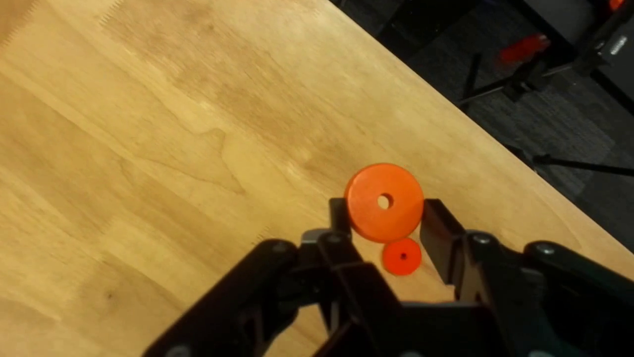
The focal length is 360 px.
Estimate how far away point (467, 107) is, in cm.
115.2
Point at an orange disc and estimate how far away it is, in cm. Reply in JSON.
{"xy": [382, 218], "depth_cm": 16.0}
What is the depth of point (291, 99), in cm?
33.3
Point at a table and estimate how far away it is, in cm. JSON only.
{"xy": [187, 98], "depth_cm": 32.3}
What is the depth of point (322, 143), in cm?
33.9
